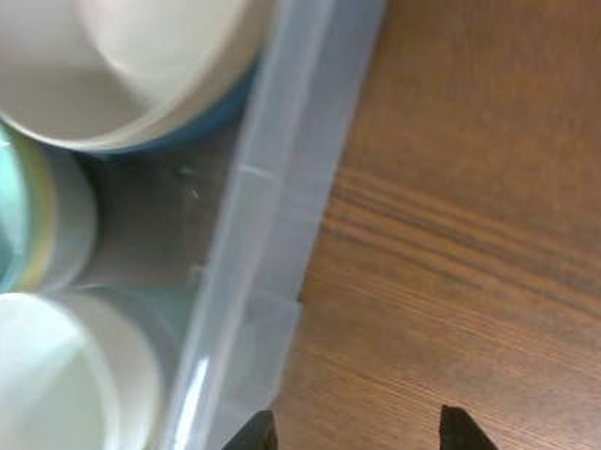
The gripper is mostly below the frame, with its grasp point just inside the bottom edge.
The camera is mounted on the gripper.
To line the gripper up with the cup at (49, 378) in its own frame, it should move 0.109 meters to the left and 0.040 meters down.
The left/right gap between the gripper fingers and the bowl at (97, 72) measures 0.143 meters to the left.
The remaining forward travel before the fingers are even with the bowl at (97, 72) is 0.216 meters.
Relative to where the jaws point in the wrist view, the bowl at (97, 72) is 0.058 meters up.
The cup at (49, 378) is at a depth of 0.173 meters.
